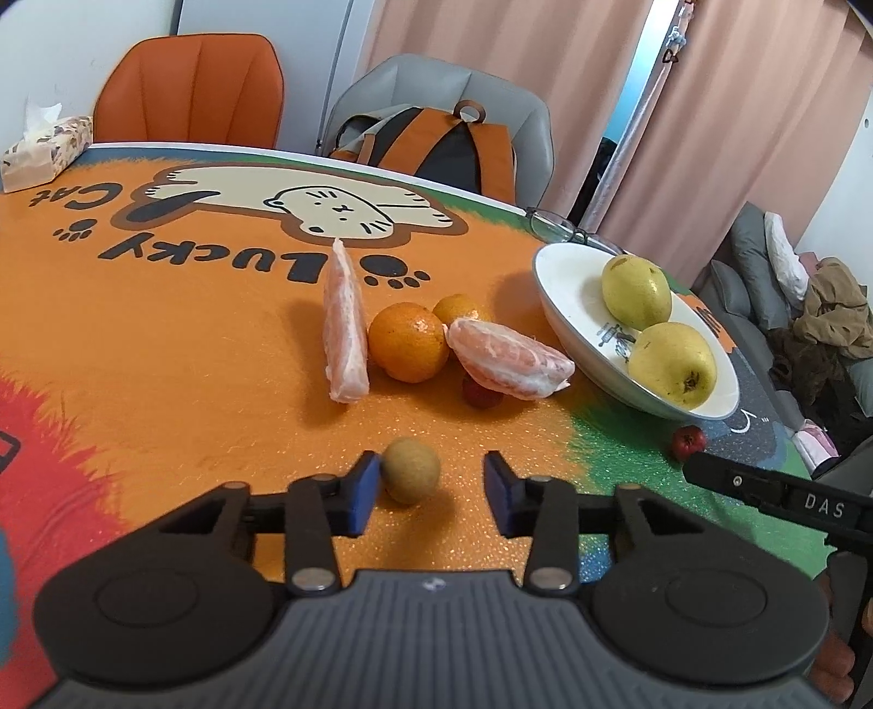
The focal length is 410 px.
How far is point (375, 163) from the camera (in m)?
0.639
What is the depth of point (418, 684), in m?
0.039
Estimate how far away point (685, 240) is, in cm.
162.4
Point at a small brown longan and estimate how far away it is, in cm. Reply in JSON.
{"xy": [410, 470], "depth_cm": 15.2}
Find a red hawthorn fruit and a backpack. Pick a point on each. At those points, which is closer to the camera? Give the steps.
Red hawthorn fruit: pixel (480, 393), depth ≈ 21.2 cm
Backpack: pixel (430, 145), depth ≈ 66.2 cm
Compare the depths: 21.2 < 66.2
Closer: red hawthorn fruit
